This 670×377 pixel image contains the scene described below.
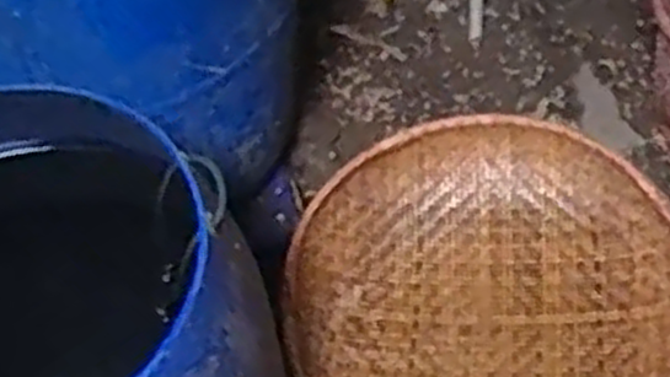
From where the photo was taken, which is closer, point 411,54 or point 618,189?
point 618,189

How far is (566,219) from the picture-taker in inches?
55.33

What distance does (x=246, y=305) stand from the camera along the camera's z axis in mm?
931

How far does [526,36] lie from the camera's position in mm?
1821

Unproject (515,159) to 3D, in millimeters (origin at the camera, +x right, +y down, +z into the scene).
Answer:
(268, -44, 1426)

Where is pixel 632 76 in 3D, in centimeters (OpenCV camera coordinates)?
(54.4, -20.4, 175.7)

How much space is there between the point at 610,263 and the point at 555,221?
0.349 ft

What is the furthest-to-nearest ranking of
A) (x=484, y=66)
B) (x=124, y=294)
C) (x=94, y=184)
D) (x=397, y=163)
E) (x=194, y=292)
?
(x=484, y=66) > (x=397, y=163) > (x=124, y=294) > (x=94, y=184) > (x=194, y=292)

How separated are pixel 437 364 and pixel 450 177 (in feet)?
0.938

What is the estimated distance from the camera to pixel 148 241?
1254mm

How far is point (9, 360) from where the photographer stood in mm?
1328

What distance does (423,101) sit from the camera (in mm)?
1745

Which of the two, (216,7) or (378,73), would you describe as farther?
(378,73)

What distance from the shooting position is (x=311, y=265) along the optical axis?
53.98 inches

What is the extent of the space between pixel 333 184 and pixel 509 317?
315 millimetres

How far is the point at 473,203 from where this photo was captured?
4.704ft

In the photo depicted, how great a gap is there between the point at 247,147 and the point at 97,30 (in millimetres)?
321

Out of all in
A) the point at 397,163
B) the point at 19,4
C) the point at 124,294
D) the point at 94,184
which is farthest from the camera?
the point at 397,163

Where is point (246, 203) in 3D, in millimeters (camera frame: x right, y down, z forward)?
(-136, 23, 1492)

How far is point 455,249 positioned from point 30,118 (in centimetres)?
65.1

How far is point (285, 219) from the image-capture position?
154.2cm

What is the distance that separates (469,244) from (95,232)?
537mm
